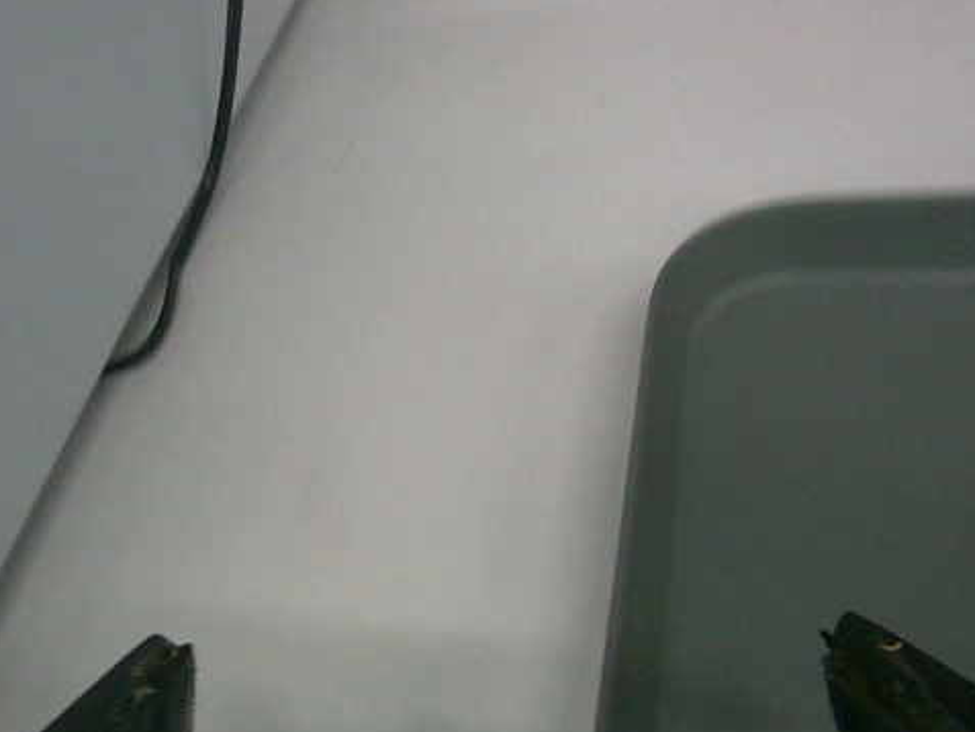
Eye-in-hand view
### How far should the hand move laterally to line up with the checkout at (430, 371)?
Left 0.6 cm.

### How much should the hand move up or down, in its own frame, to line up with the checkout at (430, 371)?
Down 2.0 cm.

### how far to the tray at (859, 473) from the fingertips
11.0 cm.

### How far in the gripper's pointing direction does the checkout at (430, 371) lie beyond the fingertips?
13.0 cm.

